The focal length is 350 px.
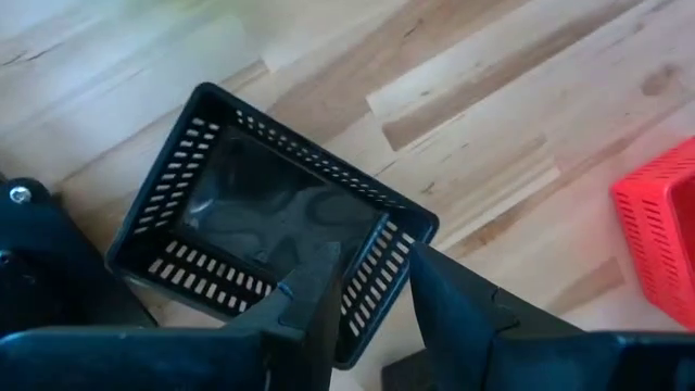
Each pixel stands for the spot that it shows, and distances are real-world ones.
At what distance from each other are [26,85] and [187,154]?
0.113 m

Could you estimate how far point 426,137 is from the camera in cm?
25.9

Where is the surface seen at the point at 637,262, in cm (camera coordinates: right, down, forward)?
(24.9, 5.5, 30.0)

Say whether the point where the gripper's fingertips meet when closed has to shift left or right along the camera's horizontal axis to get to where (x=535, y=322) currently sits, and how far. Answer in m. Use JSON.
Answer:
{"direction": "right", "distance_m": 0.022}

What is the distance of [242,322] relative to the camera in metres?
0.060

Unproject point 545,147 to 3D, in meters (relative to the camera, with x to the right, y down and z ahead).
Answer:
(0.154, -0.041, 0.275)

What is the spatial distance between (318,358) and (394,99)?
21.3cm

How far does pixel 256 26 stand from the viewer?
226 mm

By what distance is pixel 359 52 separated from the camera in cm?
23.9

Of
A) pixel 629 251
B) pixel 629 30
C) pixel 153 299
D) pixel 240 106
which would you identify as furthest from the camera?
pixel 629 251

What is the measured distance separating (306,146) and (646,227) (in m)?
0.269

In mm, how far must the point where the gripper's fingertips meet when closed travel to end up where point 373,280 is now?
135

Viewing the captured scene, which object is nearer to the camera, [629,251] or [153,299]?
[153,299]

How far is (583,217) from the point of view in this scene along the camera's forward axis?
29.3cm

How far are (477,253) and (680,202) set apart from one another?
190mm

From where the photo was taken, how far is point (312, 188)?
249 mm

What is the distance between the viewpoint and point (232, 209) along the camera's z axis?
0.243 meters

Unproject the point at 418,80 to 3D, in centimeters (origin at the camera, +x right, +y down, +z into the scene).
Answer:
(4.9, -8.4, 25.0)

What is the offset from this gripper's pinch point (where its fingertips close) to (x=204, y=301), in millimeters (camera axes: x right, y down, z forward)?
(-93, 40, 91)

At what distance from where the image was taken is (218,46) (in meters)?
0.225

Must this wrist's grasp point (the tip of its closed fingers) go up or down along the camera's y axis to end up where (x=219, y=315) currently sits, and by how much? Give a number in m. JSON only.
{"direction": "down", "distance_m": 0.047}

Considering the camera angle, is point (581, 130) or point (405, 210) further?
point (581, 130)

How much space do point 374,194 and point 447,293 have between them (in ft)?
0.490

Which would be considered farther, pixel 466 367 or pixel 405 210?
pixel 405 210

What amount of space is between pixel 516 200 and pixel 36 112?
0.338 meters

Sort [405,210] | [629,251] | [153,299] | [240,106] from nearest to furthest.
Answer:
[240,106] → [405,210] → [153,299] → [629,251]

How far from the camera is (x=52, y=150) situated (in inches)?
8.69
